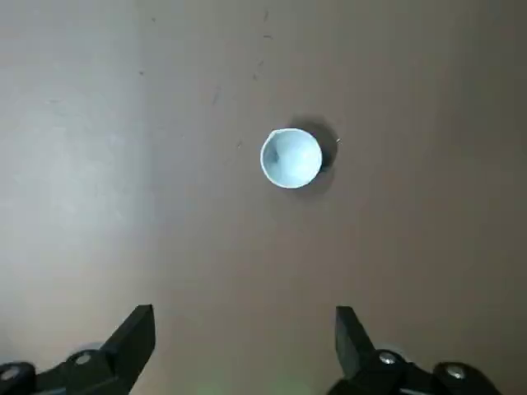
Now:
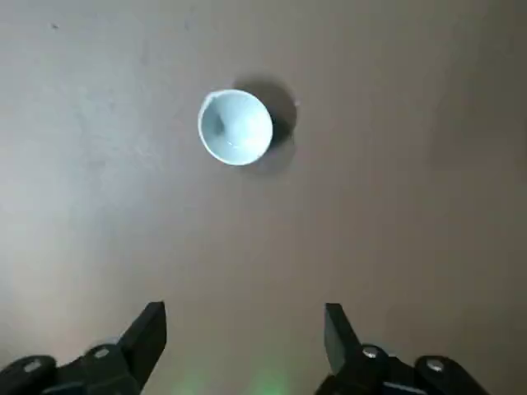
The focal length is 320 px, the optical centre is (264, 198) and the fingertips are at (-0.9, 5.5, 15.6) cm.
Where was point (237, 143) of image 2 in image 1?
[289, 170]
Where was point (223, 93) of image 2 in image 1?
[283, 131]
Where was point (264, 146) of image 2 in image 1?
[315, 173]
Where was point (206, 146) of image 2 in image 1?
[265, 173]
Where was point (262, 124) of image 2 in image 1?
[313, 155]
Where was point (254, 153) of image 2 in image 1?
[304, 178]
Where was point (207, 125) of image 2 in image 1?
[267, 156]
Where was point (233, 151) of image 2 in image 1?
[286, 177]
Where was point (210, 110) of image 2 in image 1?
[270, 144]
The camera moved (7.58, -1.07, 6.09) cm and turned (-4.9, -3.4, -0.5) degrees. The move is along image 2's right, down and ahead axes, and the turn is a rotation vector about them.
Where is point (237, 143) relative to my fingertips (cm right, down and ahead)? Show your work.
Same point in image 1: (289, 170)
Lens distortion: small
With the camera's turn undone = (289, 170) rotated by (4.9, 3.4, 0.5) degrees = (309, 142)
Shift in x = 309 - 237 = 72 px
Pixels from centre = 309 - 264 = 45 px
Depth = (focal length × move right - pixels from centre × move ahead) / shift = (320 × 7.58 - 45 × 6.09) / 72 = (2425.6 - 274.05) / 72 = 2151.55 / 72 = 29.9 cm
Right of the camera = (x - centre x) × depth / focal length = (237 - 264) × 29.9 / 320 = -2.5 cm
Down from the camera = (y - centre y) × depth / focal length = (143 - 198) × 29.9 / 320 = -5.1 cm
From the fingertips = (right, down, depth) - fingertips = (-2.5, -5.1, 29.9) - (-0.9, 5.5, 15.6) = (-1.6, -10.6, 14.3) cm
Would the fingertips close on that exact spot? no
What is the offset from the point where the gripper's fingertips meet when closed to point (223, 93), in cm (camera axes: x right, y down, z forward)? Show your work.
Same point in image 1: (283, 131)
Lens distortion: small
With the camera's turn undone = (283, 131) rotated by (4.9, 3.4, 0.5) degrees = (304, 102)
Shift in x = 304 - 223 = 81 px
Pixels from centre = 304 - 264 = 40 px
Depth = (focal length × move right - pixels from centre × move ahead) / shift = (320 × 7.58 - 40 × 6.09) / 81 = (2425.6 - 243.6) / 81 = 2182 / 81 = 26.9 cm
Right of the camera = (x - centre x) × depth / focal length = (223 - 264) × 26.9 / 320 = -3.4 cm
Down from the camera = (y - centre y) × depth / focal length = (93 - 198) × 26.9 / 320 = -8.8 cm
From the fingertips = (right, down, depth) - fingertips = (-3.4, -8.8, 26.9) - (-0.9, 5.5, 15.6) = (-2.5, -14.3, 11.3) cm
Would the fingertips close on that exact spot? no
